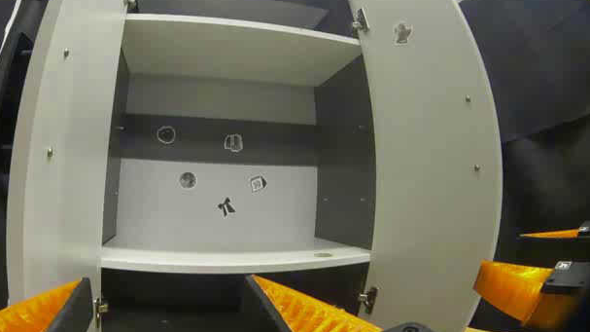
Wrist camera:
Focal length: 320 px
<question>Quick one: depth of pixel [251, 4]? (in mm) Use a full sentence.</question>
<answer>The depth of pixel [251, 4] is 648 millimeters.</answer>
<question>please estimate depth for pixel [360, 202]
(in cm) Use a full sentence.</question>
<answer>The depth of pixel [360, 202] is 62.2 centimeters.</answer>
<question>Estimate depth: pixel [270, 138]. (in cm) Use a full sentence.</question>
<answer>From where the picture was taken, pixel [270, 138] is about 77.4 centimeters away.</answer>
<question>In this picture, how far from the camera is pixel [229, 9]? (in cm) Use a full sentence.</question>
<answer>From the viewpoint of this photo, pixel [229, 9] is 66.0 centimeters away.</answer>
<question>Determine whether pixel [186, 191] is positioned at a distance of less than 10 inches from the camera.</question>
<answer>No.</answer>
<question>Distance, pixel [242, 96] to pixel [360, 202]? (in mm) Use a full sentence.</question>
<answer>A string stretched from pixel [242, 96] to pixel [360, 202] would measure 401 millimeters.</answer>
